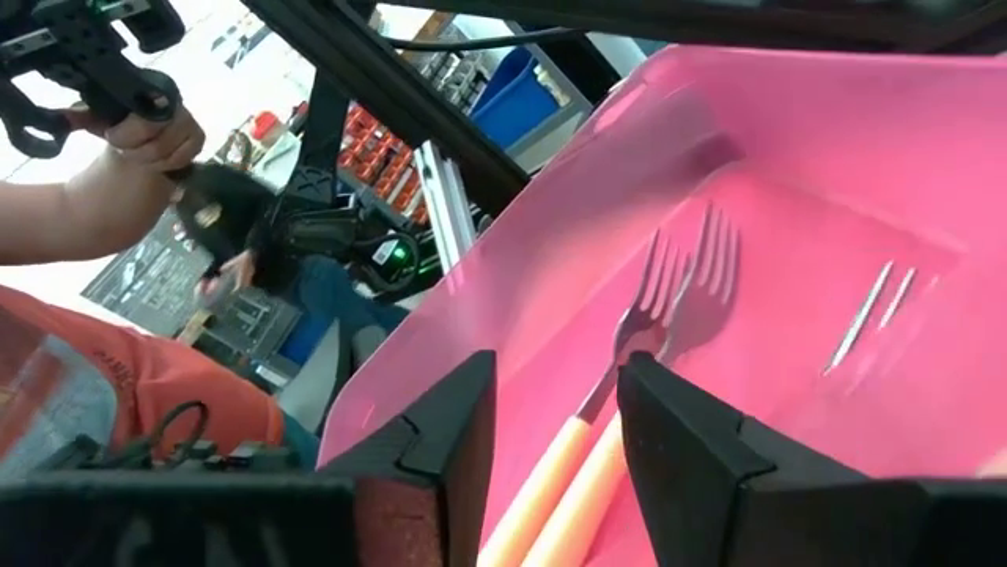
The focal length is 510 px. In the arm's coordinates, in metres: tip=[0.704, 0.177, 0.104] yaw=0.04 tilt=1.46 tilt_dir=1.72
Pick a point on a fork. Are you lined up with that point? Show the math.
Fork: at (512, 537)
Going straight down, the gripper lands at: (764, 547)
Error right in the image ≈ -0.075 m
Error up in the image ≈ 0.028 m
Image right, in the arm's axes = (cos(yaw), sin(yaw)) = (cos(0.04), sin(0.04)) = (0.999, 0.040)
Image up, in the arm's axes = (-sin(yaw), cos(yaw)) = (-0.040, 0.999)
Move = error right × image right + error up × image up = -0.075 × (0.999, 0.040) + 0.028 × (-0.040, 0.999) = (-0.076, 0.025) m
Target = tip + move = (0.704, 0.177) + (-0.076, 0.025) = (0.628, 0.202) m
Distance to move = √((-0.076)² + 0.025²) = 0.080 m
Lined up (within 0.02 m)? 0.080 ≥ 0.02, so no
